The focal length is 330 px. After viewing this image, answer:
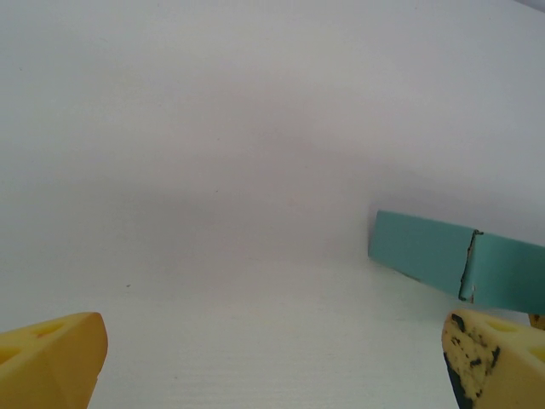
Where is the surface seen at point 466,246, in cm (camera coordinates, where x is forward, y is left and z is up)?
(19.2, -11.4, -2.4)

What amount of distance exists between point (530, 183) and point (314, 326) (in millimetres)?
322

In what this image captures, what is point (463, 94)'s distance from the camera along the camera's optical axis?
40.3cm

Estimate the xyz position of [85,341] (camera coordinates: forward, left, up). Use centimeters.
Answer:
(8.4, 4.7, -3.5)

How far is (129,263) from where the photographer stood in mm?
223

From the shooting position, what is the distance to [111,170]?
242 millimetres

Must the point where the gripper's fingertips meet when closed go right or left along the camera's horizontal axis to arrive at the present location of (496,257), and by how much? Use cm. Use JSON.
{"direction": "right", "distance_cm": 12.8}

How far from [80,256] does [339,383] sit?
19.8cm

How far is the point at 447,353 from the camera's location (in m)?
0.091

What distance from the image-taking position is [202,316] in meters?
0.226

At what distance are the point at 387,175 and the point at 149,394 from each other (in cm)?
26.4

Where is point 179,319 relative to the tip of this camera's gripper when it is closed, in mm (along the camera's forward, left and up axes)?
(127, 62, -41)

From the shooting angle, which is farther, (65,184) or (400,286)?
(400,286)

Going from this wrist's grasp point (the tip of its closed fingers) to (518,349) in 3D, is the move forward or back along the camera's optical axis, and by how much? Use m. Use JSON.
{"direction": "back", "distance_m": 0.024}

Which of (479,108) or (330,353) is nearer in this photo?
(330,353)

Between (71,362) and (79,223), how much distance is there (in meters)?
0.167

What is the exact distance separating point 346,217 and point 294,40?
19.5 cm

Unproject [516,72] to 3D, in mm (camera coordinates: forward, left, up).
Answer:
(457, -342, 183)

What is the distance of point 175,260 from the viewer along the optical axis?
0.233 metres

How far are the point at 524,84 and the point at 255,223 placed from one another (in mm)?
445

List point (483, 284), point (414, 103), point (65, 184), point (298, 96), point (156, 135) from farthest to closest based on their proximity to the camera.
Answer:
point (414, 103), point (298, 96), point (156, 135), point (65, 184), point (483, 284)

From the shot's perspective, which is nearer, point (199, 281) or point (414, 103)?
point (199, 281)

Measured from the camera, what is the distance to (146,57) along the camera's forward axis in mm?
284

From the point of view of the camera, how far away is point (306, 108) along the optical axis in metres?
0.318

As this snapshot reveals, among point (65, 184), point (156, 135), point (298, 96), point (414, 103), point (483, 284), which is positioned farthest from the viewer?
point (414, 103)

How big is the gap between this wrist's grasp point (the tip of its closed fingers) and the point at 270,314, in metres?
0.153

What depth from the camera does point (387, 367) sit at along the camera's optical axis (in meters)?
0.252
